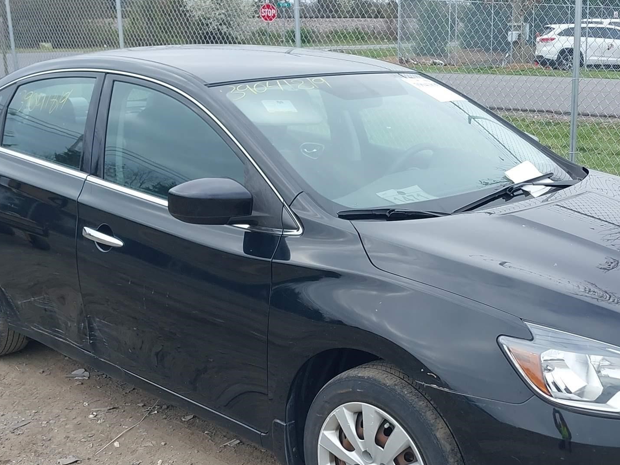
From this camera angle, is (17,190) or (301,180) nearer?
(301,180)

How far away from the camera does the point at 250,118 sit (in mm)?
3530

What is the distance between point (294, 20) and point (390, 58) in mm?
1039

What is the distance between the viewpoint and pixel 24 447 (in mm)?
4106

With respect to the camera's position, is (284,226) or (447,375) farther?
(284,226)

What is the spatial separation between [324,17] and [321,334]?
6.59 m

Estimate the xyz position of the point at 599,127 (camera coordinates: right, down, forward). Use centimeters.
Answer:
(315, -115, 950)

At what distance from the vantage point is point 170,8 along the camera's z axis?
37.4ft

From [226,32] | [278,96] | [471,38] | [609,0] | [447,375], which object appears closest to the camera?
[447,375]

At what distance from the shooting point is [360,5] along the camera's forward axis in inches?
356

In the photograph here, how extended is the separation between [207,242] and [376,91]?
1.14 m

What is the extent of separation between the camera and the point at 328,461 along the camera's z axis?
10.2 feet

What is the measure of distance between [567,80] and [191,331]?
5.36 meters

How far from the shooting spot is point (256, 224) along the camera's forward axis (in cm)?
328

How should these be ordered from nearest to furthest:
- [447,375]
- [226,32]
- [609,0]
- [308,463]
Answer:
[447,375] < [308,463] < [609,0] < [226,32]

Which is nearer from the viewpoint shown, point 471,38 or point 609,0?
point 609,0

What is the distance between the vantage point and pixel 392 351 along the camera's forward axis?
2.79m

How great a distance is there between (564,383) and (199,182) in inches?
58.7

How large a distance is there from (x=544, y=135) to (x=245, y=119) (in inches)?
249

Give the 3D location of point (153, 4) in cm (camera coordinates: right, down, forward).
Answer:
(-195, -284, 1139)

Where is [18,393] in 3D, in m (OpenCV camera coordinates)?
(-1.52, 0.84, 4.69)

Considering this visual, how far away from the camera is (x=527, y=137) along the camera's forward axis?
4286mm

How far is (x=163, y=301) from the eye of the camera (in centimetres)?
361
